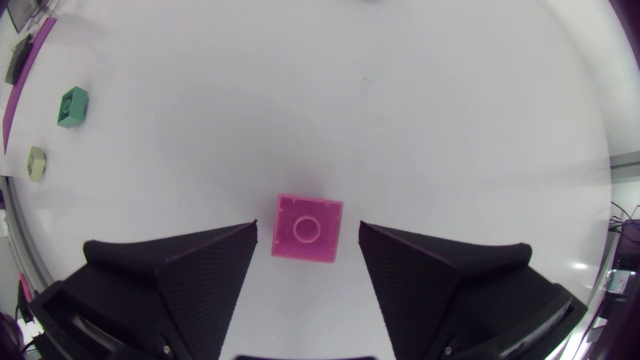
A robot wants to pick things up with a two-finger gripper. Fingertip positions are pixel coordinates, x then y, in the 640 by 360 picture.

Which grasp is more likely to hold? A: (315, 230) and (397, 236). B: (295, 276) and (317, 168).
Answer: B

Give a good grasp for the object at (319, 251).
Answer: [[258, 217], [355, 230]]

